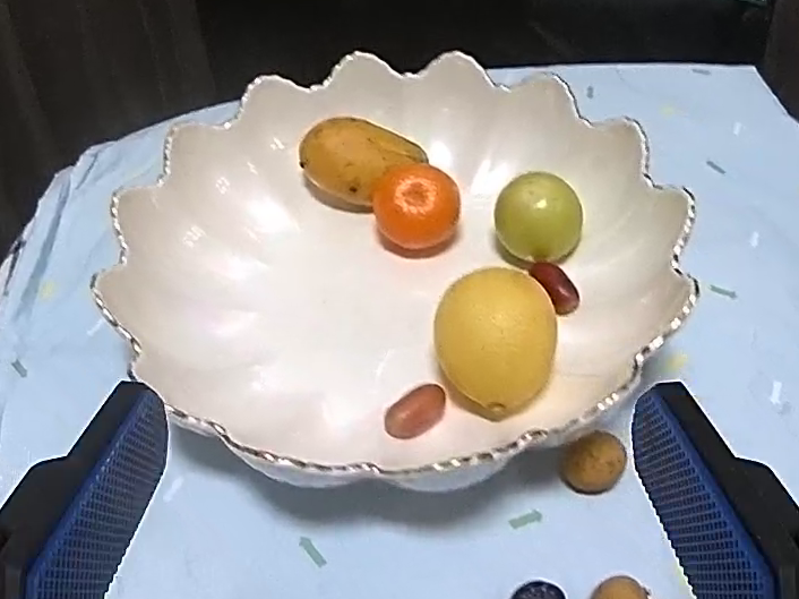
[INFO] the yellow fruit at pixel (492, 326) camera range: 28 centimetres
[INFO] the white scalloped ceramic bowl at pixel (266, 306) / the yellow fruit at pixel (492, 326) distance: 13 centimetres
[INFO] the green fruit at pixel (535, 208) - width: 5 centimetres
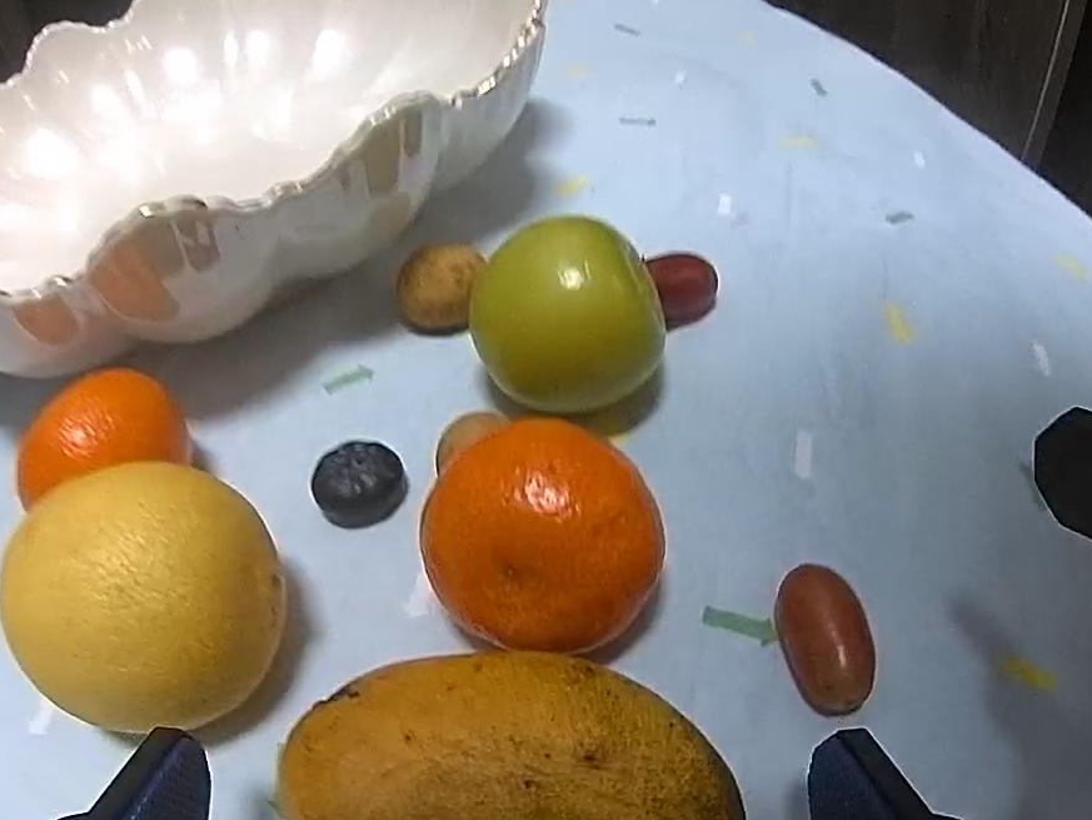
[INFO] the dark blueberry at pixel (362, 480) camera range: 17 centimetres
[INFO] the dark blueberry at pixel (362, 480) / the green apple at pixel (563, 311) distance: 6 centimetres
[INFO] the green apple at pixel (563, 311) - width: 4 centimetres
